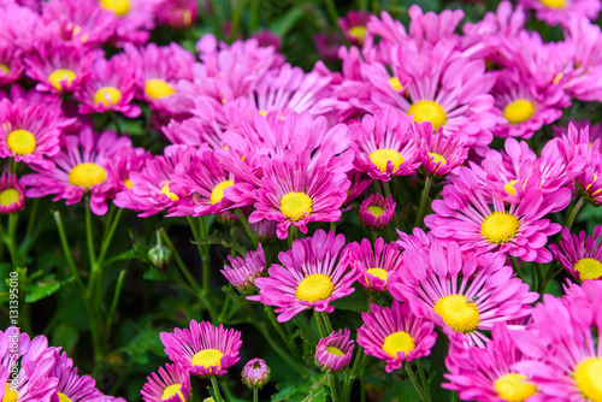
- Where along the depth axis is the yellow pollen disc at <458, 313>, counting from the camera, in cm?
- It's 34.8 centimetres away.
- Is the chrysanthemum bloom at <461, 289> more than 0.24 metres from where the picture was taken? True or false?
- True.
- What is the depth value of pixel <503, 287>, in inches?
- Maybe 13.9 inches.
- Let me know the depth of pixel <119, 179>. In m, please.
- Maybe 0.435 metres.
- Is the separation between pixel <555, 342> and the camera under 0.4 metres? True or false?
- True.
